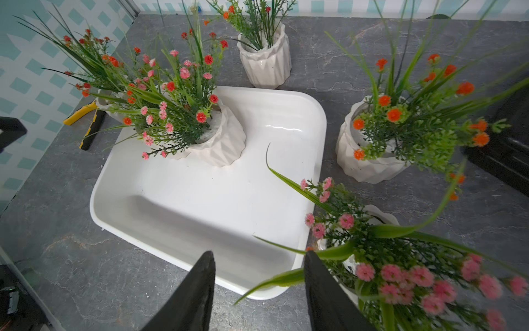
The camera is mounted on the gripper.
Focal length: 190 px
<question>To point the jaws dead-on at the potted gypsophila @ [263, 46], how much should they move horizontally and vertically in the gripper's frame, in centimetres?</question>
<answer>Right by 0.3 cm and up by 11.0 cm.</answer>
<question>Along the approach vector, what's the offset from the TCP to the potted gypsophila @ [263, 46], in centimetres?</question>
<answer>31.3 cm.</answer>
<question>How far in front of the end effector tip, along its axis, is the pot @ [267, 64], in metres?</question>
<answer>0.290 m.</answer>
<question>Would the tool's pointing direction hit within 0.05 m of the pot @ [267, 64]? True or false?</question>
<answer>False.</answer>
